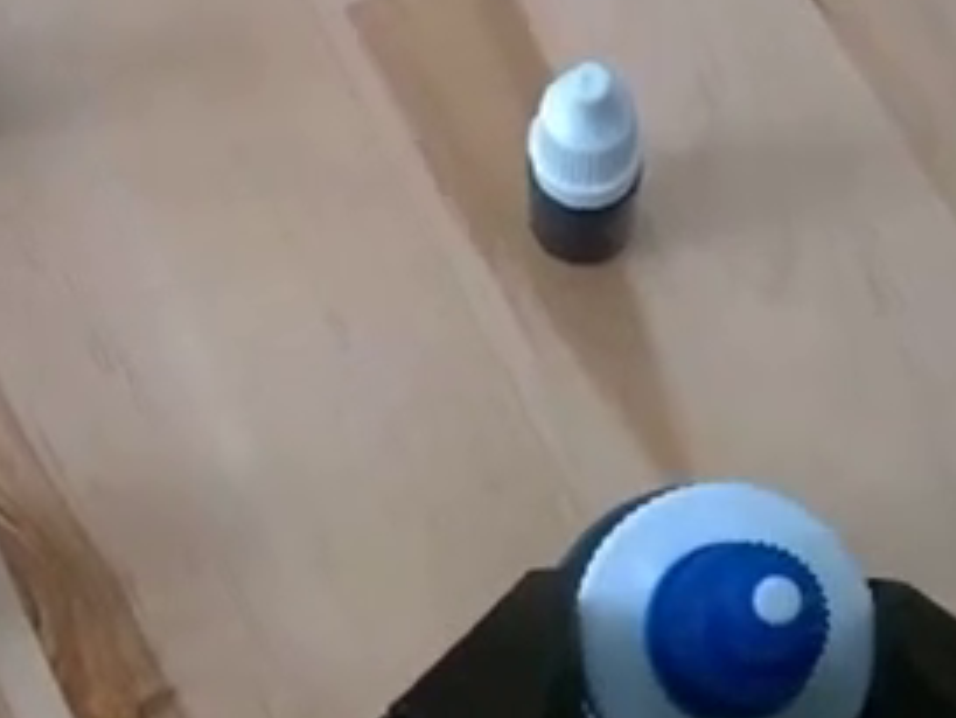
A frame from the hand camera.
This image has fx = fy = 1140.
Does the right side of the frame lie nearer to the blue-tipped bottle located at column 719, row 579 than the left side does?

Yes

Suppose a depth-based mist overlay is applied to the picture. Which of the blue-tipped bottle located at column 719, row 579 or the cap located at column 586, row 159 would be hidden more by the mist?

The cap

